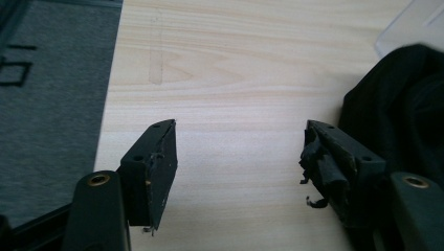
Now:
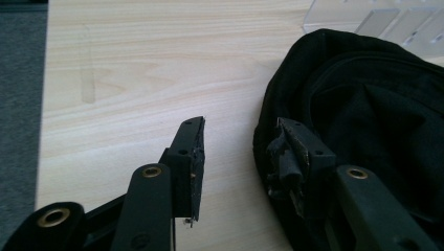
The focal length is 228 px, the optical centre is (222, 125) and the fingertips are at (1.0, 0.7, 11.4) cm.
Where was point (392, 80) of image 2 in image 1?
out of view
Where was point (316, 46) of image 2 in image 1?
[416, 60]
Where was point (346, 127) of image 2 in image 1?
out of view
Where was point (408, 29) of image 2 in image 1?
out of view
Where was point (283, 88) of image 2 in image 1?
[385, 96]
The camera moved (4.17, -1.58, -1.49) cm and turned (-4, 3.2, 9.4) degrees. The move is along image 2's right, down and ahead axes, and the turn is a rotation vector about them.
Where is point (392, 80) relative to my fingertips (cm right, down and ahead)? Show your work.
In image 1: out of view, so can't triangulate
Depth: about 19.6 cm
Right of the camera: about 14.8 cm
Down from the camera: about -4.0 cm
From the fingertips = (right, down, depth) - fingertips = (14.8, -4.0, 19.6) - (1.0, 0.7, 11.4) = (13.8, -4.7, 8.2) cm
If I closed now, would that point be between the fingertips? no
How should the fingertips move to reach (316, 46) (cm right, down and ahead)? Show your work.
In image 1: (416, 60)
Lens distortion: small
With the camera's turn undone = (416, 60) rotated by (4, -3.2, -9.4) degrees = (386, 16)
Shift in x = 386 - 316 = 70 px
Pixels from centre = 386 - 222 = 164 px
Depth = (focal length * move right - pixels from centre * move ahead) / shift = (228 * 4.17 - 164 * (-1.49)) / 70 = (950.76 - (-244.36)) / 70 = 1195.12 / 70 = 17.1 cm
Right of the camera = (x - centre x) * depth / focal length = (316 - 222) * 17.1 / 228 = 7.1 cm
Down from the camera = (y - centre y) * depth / focal length = (46 - 125) * 17.1 / 228 = -5.9 cm
From the fingertips = (right, down, depth) - fingertips = (7.1, -5.9, 17.1) - (1.0, 0.7, 11.4) = (6.1, -6.6, 5.7) cm
If I closed now, would that point be between the fingertips? no
